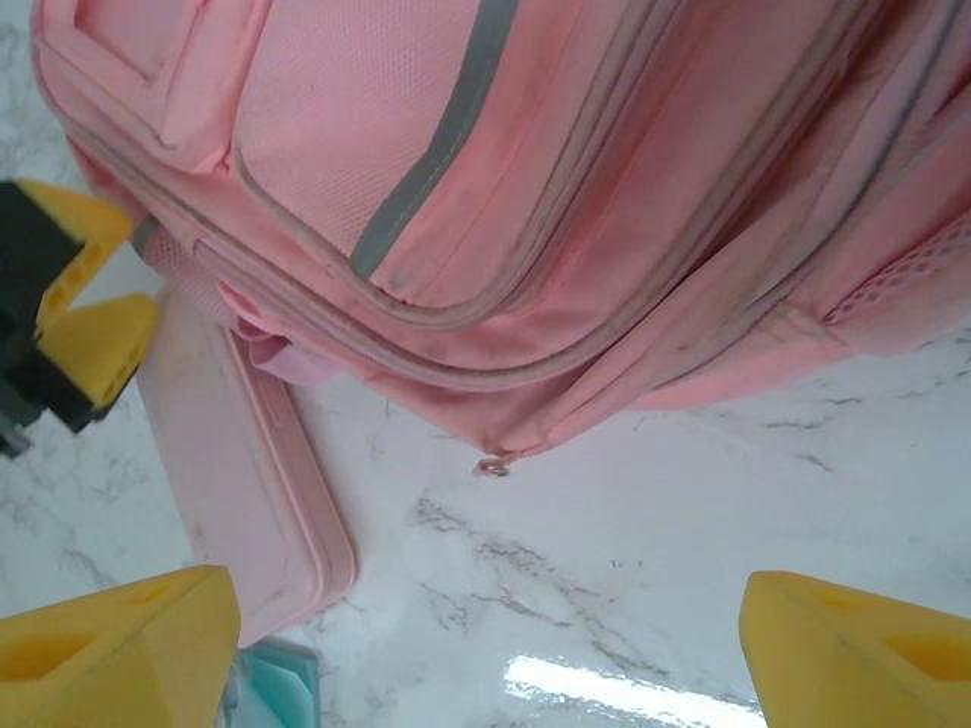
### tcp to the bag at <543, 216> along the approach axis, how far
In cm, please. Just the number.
9.2

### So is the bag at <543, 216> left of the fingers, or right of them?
right

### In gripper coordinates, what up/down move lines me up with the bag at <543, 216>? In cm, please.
4.0 up

